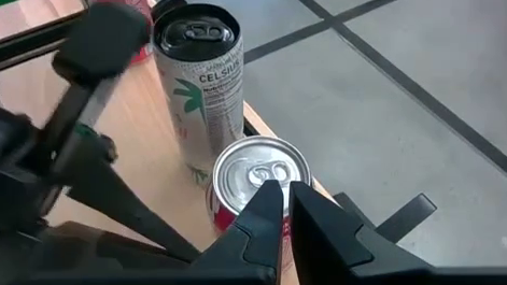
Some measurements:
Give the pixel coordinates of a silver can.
(200, 75)
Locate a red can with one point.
(238, 177)
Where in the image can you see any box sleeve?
not in this picture
